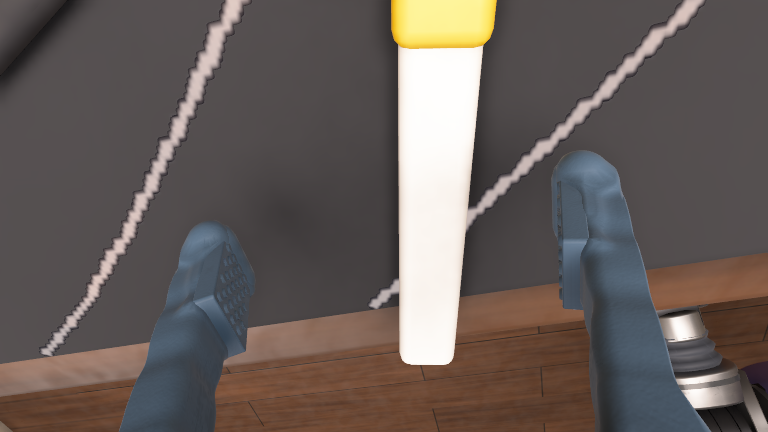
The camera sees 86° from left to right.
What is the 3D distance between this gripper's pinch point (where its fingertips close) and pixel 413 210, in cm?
2.7

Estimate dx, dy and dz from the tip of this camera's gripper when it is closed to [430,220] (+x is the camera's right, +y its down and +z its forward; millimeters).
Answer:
(16, -1, 27)

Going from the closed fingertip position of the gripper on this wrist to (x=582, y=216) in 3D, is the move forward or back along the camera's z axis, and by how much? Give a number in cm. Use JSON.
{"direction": "back", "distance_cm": 3.8}

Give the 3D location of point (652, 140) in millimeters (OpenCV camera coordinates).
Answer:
(104, -29, 159)

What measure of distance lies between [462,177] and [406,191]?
0.022 metres

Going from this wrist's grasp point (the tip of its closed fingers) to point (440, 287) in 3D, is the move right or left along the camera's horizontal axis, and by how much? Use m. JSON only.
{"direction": "right", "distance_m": 0.023}

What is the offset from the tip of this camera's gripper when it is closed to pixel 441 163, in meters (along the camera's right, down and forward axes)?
(0.019, -0.022, 0.014)

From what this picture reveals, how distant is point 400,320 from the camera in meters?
0.197

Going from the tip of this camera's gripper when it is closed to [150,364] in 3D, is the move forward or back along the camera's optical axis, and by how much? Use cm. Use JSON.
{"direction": "back", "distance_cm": 4.5}

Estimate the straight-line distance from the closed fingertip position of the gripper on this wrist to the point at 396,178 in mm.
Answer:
40

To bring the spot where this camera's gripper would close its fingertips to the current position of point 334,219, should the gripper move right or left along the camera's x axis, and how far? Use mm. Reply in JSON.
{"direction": "left", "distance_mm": 24}

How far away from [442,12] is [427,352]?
151 mm

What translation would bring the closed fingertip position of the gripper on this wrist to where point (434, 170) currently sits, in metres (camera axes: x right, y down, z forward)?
(0.017, -0.019, 0.016)

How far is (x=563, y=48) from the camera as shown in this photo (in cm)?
14.3

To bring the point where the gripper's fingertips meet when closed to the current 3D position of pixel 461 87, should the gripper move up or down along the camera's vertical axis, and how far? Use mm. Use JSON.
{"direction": "up", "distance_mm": 45}

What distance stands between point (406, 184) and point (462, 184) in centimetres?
2.1

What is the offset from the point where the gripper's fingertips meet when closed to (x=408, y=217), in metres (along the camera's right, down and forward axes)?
(0.008, -0.002, 0.028)

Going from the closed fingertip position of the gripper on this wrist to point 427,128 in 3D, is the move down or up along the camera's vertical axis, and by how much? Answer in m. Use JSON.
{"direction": "up", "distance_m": 0.033}

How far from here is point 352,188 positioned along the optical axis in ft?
0.574

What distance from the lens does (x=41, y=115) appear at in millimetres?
164
